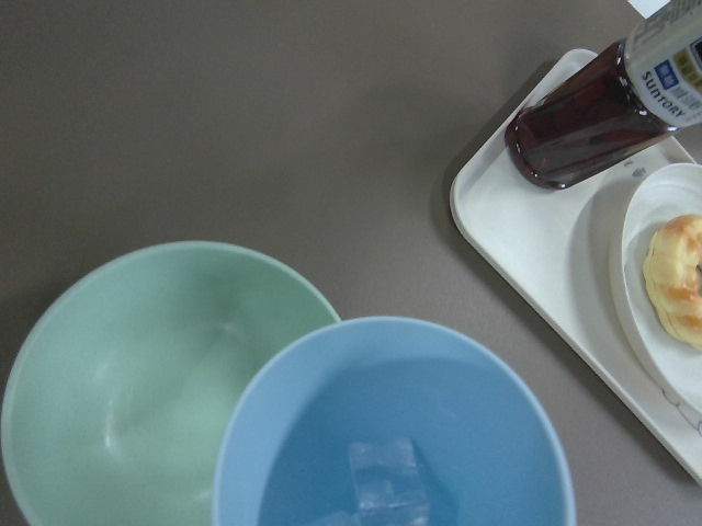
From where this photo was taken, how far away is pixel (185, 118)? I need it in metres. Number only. 0.281
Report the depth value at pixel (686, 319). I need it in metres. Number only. 0.356
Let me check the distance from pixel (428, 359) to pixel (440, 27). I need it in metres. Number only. 0.300
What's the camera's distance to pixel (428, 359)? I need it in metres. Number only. 0.149
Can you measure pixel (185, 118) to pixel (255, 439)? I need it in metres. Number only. 0.205
